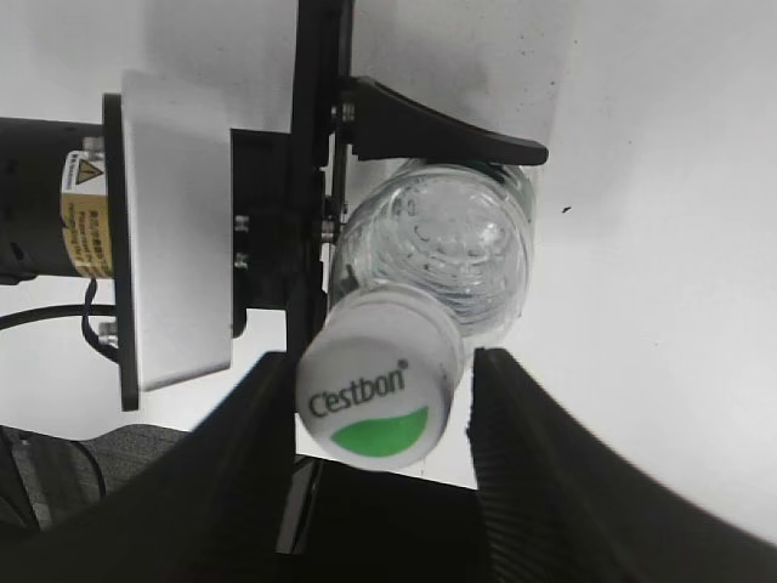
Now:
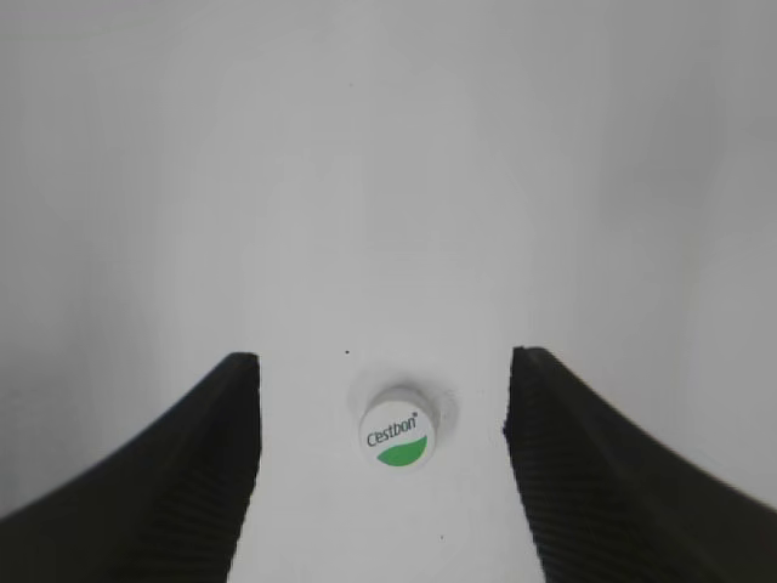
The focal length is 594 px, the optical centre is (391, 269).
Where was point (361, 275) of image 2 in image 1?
out of view
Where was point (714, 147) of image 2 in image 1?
out of view
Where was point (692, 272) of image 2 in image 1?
out of view
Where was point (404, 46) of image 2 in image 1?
out of view
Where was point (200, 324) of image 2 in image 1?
out of view
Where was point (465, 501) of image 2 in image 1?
out of view
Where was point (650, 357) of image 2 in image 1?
out of view
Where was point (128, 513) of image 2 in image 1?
on the gripper
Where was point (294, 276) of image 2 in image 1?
out of view
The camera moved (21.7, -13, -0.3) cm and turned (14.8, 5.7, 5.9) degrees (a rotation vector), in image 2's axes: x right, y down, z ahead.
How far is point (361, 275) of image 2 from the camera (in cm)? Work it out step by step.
Same point in image 1: out of view, so can't triangulate
Depth ≈ 23.0 cm
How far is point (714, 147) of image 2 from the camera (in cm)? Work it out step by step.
Same point in image 1: out of view, so can't triangulate
Depth ≈ 20.6 cm
